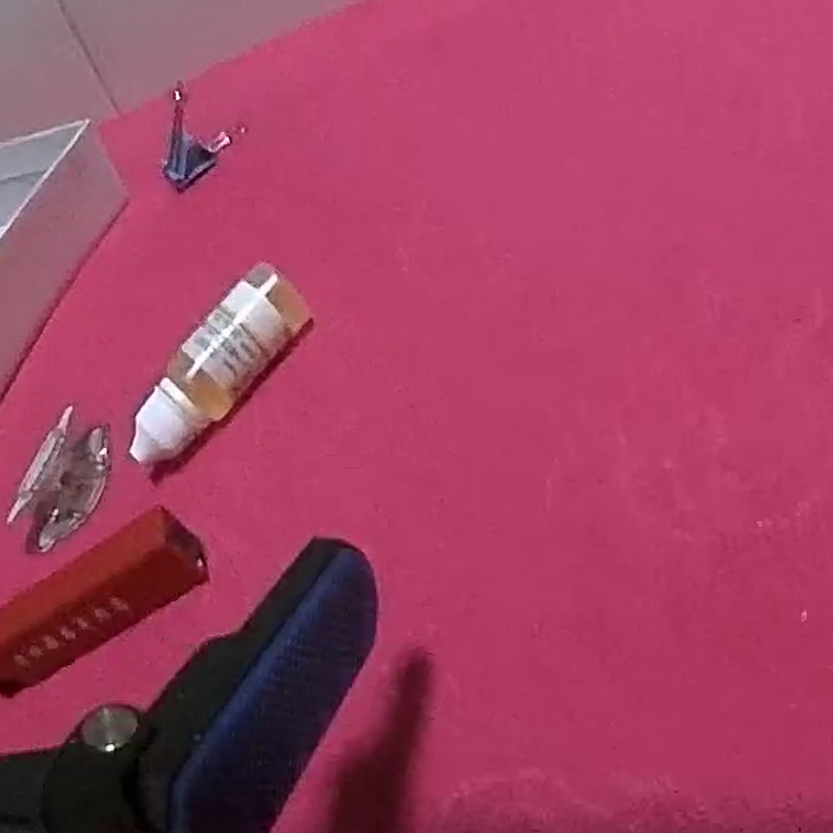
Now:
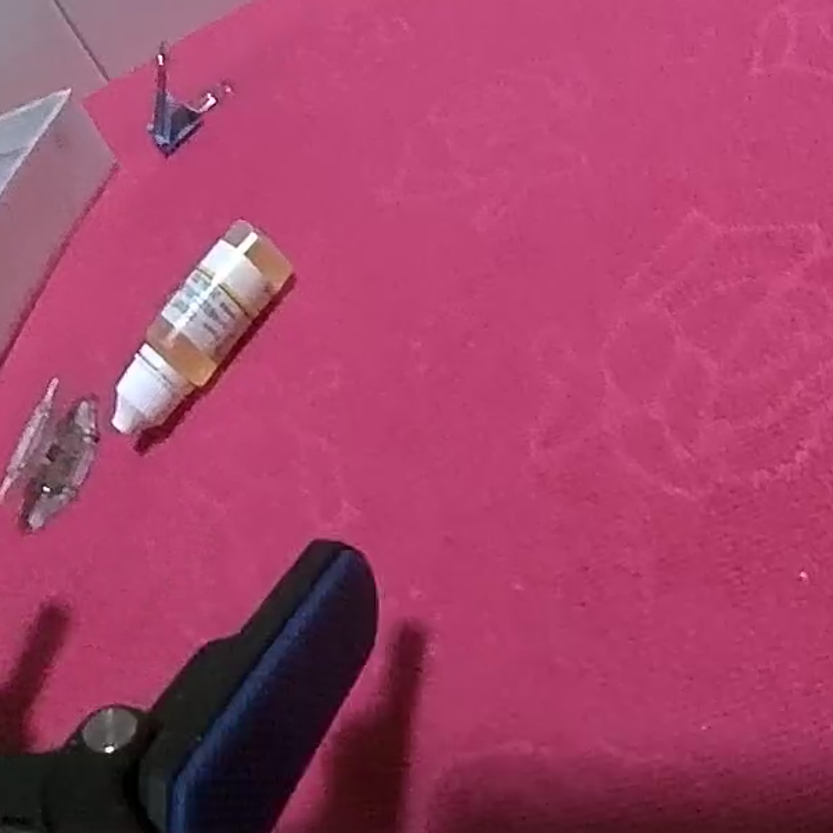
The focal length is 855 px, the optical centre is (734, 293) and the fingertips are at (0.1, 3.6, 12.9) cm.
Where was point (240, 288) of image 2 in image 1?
[260, 328]
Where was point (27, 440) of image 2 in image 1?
[40, 463]
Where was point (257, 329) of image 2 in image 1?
[274, 369]
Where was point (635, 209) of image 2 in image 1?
[646, 272]
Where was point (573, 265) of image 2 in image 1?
[586, 323]
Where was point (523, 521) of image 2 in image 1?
[534, 563]
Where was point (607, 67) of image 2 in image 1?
[619, 131]
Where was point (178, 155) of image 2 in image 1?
[191, 192]
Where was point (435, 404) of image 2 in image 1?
[451, 449]
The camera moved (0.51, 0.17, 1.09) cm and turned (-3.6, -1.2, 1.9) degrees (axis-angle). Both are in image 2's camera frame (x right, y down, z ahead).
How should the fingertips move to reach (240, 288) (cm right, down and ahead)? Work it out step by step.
Match in image 1: (260, 328)
Lens distortion: too large to triangulate
Depth ≈ 18.1 cm
Right of the camera ≈ -11.9 cm
Down from the camera ≈ -0.1 cm
Offset = (right, down, depth) - fingertips = (-11.9, -0.1, 18.1) - (0.1, 3.6, 12.9) = (-12.0, -3.7, 5.2) cm
Would the fingertips close on that exact spot? no
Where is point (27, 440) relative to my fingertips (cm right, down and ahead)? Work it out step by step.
Match in image 1: (40, 463)
Lens distortion: too large to triangulate
Depth ≈ 16.8 cm
Right of the camera ≈ -19.0 cm
Down from the camera ≈ 3.9 cm
Offset = (right, down, depth) - fingertips = (-19.0, 3.9, 16.8) - (0.1, 3.6, 12.9) = (-19.1, 0.3, 3.9) cm
Would the fingertips close on that exact spot? no
